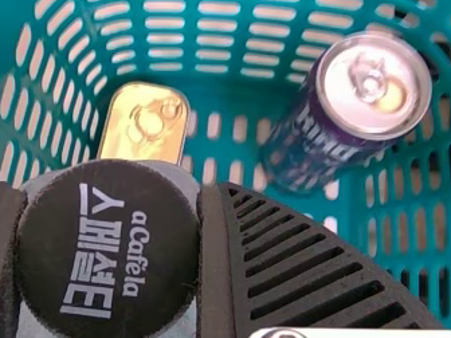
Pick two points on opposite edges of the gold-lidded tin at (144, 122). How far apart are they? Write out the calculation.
Real size ≈ 5.6 cm
Endpoints: (106, 118), (186, 127)
Size in pixels = sqrt((186 - 106)^2 + (127 - 118)^2) = 81 px
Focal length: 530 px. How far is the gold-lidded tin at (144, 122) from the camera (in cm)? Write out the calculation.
Distance = focal length * real size / size in pixels = 530 * 5.6 / 81 = 36.6 cm
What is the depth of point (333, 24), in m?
0.32
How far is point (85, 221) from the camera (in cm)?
10.7
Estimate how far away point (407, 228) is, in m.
0.31
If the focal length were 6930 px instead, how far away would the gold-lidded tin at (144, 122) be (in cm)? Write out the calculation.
Distance = focal length * real size / size in pixels = 6930 * 5.6 / 81 = 479.1 cm
